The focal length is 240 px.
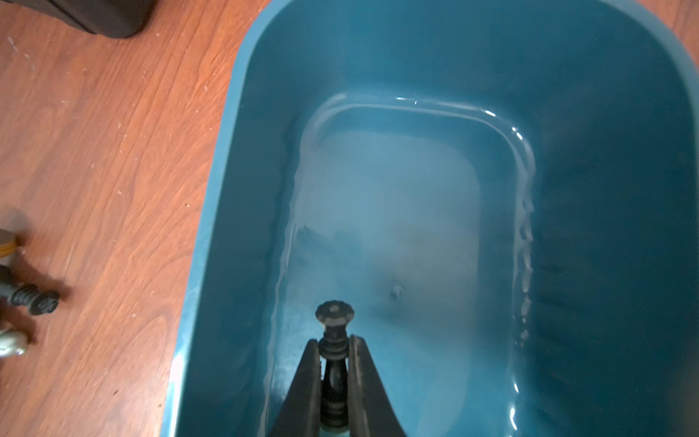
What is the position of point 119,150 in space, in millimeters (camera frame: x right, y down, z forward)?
(-143, -39, 158)

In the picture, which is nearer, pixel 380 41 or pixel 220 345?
pixel 220 345

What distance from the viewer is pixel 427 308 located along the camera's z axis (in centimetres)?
13.8

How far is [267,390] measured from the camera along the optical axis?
13.6 cm

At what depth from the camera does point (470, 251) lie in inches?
5.50

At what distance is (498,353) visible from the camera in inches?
5.25

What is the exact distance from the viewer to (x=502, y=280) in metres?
0.137

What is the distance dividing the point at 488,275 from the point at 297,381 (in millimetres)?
117

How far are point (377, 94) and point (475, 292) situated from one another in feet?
0.401

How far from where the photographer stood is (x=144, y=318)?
5.73 inches

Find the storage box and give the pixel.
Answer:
(234,189)

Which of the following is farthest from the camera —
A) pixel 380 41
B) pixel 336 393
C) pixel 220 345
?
pixel 380 41

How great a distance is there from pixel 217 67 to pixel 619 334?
0.801 feet

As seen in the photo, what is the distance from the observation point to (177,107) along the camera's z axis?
161mm

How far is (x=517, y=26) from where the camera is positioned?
0.350 ft

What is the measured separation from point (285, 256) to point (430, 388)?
0.105 metres

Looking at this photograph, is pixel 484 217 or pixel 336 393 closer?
pixel 336 393

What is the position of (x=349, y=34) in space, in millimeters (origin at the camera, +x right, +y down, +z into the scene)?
(5, -85, 123)
